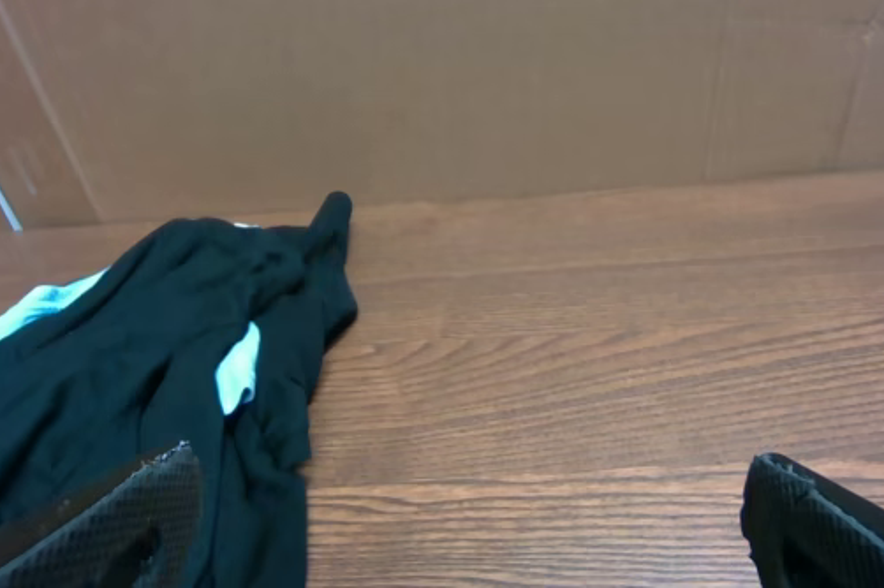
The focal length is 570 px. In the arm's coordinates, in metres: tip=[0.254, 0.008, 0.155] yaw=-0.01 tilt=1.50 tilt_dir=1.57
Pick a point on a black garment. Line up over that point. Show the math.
Black garment: at (88, 391)
Going straight down, the gripper lands: below the image
Gap right in the image ~ -0.224 m
Gap up in the image ~ 0.174 m
Image right, in the arm's axes = (cos(yaw), sin(yaw)) = (cos(-0.01), sin(-0.01)) = (1.000, -0.010)
Image up, in the arm's axes = (-sin(yaw), cos(yaw)) = (0.010, 1.000)
Move = gap right * image right + gap up * image up = -0.224 * (1.000, -0.010) + 0.174 * (0.010, 1.000) = (-0.222, 0.176) m
Target = tip + move = (0.254, 0.008) + (-0.222, 0.176) = (0.032, 0.184) m
Distance to move = sqrt((-0.222)**2 + 0.176**2) = 0.283 m
Lined up before moving (within 0.02 m)? 0.283 >= 0.02, so no
